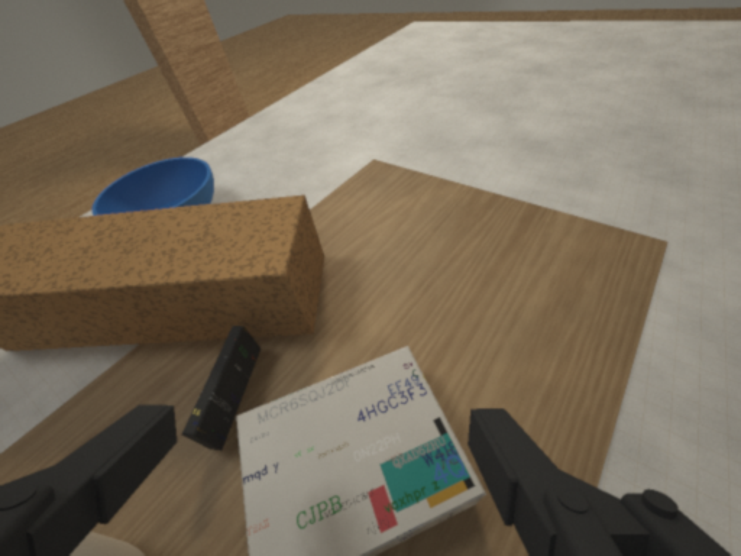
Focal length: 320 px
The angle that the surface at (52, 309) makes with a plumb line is 0 degrees.
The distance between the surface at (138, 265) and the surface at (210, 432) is 10.1 cm.
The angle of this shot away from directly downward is 42 degrees.
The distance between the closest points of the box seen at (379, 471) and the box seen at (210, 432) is 1.7 cm.
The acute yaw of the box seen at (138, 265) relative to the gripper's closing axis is 0 degrees.
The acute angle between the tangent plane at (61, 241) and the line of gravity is 90 degrees.
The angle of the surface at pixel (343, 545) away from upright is 90 degrees.
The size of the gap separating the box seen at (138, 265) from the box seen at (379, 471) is 4.7 cm.
